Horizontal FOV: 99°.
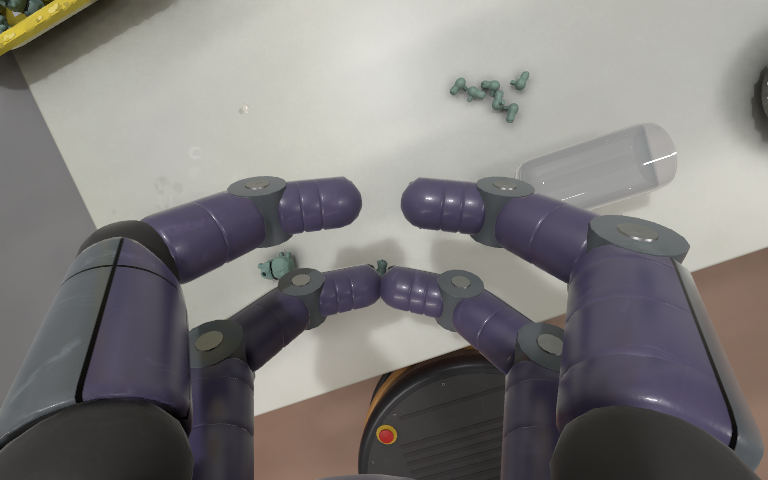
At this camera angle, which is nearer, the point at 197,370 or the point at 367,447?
the point at 197,370

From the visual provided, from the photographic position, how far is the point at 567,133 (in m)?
0.181

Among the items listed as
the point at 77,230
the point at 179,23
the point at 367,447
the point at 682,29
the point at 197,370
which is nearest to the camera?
the point at 197,370

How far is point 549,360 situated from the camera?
0.334 ft

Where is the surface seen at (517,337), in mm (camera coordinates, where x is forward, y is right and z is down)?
(110, 45, 33)

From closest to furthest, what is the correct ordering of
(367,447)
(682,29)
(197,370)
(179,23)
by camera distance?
(197,370), (682,29), (179,23), (367,447)

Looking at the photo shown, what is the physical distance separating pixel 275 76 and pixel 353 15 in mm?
58

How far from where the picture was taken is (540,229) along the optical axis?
3.70 inches

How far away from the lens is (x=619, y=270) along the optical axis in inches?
2.66

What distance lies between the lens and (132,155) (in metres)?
0.218

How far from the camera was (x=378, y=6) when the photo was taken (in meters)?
0.186

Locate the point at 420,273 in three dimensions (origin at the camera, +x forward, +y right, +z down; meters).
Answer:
(0.143, 0.016, 0.015)

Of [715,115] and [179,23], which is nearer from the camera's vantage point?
[715,115]

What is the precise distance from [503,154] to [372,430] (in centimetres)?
75.0

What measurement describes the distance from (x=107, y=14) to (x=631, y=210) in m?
0.339

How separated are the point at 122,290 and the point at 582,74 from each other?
0.715 ft

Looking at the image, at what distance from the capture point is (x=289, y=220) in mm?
111

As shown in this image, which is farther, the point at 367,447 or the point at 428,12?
the point at 367,447

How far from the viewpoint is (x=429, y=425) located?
729 mm

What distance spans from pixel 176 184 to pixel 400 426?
0.716 metres

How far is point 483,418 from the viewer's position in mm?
710

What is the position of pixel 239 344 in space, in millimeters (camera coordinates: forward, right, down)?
(107, -47, 34)

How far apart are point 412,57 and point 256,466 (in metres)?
1.349
